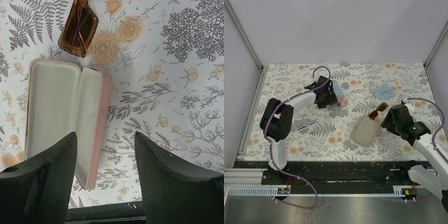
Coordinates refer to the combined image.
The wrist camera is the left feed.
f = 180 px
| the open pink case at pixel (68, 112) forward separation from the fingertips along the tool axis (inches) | 4 |
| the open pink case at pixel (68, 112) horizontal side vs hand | left |
